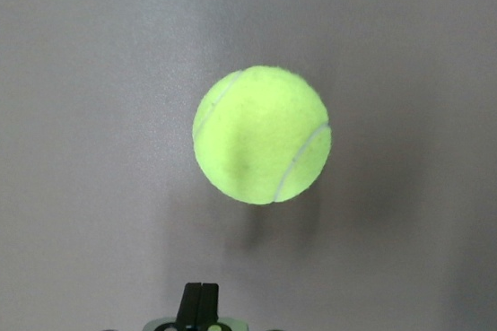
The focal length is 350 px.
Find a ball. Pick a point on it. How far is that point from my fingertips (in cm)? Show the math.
Where the fingertips would meet: pixel (200, 303), depth ~ 16.4 cm
Ball: pixel (261, 134), depth ~ 15.1 cm
Ahead = object depth - fingertip depth = 15.1 - 16.4 = -1.3 cm
Right of the fingertips ~ 2.7 cm
Down from the fingertips ~ -7.8 cm
Straight-line distance = sqrt(ahead**2 + right**2 + down**2) = sqrt((-1.3)**2 + 2.7**2 + (-7.8)**2) = 8.4 cm
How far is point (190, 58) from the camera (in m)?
0.191
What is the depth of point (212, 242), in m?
0.206
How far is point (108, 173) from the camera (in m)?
0.203
